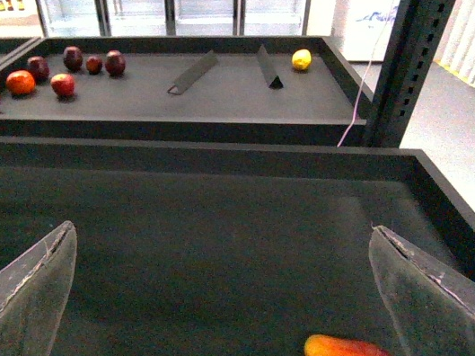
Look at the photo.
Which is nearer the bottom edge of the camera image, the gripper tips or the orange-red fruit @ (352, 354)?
The orange-red fruit @ (352, 354).
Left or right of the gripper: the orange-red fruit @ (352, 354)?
Right.
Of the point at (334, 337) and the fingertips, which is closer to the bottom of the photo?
The point at (334, 337).
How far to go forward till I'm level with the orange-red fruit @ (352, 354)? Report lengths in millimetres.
About 177 millimetres.
